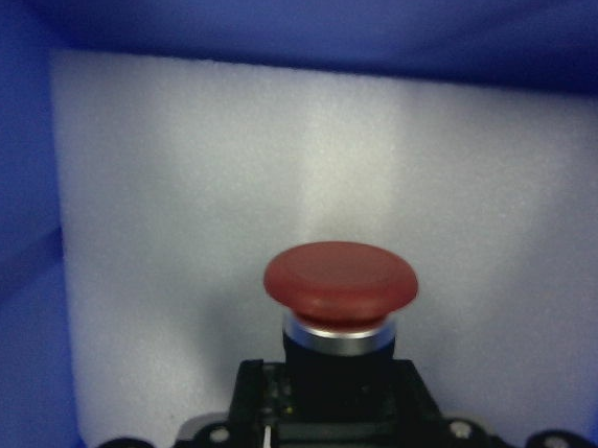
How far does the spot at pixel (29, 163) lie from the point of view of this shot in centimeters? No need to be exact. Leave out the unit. 13
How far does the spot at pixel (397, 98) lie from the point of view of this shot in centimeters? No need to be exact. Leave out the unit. 13
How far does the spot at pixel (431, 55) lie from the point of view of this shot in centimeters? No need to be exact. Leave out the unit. 12
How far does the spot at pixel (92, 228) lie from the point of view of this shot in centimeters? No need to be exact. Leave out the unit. 15
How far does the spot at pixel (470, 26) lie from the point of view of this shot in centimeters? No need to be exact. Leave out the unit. 10
